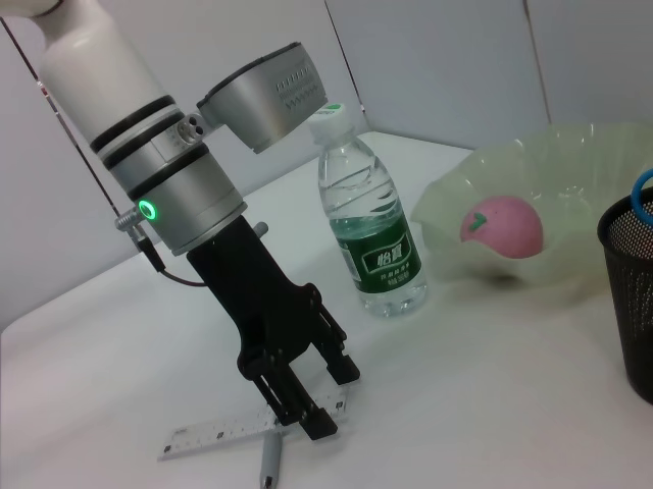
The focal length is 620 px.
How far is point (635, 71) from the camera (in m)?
0.514
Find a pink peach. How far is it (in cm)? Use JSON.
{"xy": [501, 226], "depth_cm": 48.5}
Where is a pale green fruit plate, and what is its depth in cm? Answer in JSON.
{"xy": [571, 163], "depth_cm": 57.6}
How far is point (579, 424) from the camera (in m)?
0.365
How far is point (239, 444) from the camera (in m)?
0.455
